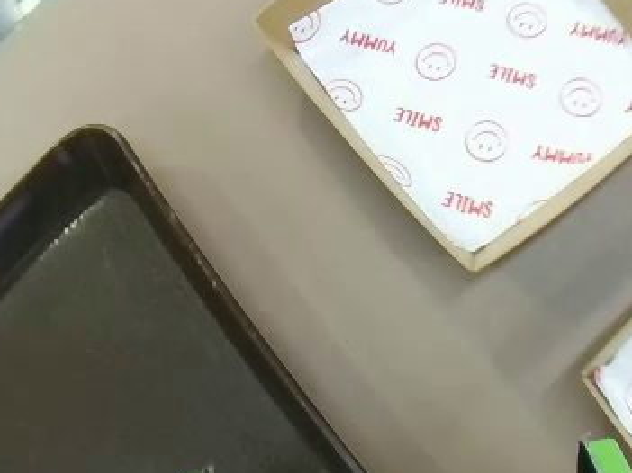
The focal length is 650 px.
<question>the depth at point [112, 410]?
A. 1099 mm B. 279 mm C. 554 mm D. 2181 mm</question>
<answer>B. 279 mm</answer>
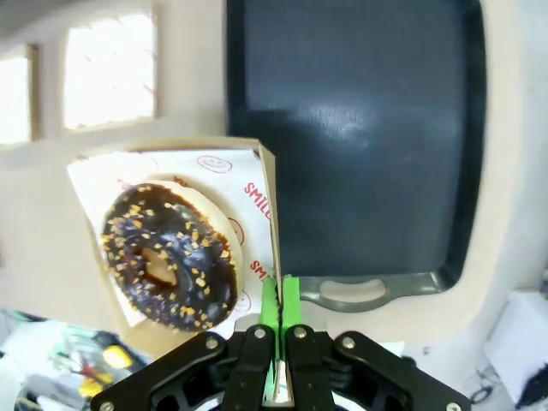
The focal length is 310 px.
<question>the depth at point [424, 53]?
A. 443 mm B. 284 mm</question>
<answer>B. 284 mm</answer>
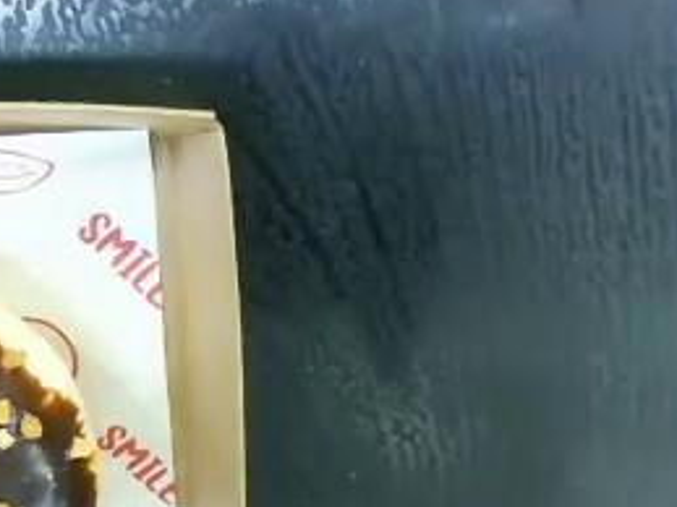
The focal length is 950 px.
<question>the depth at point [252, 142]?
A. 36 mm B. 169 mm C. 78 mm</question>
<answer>B. 169 mm</answer>
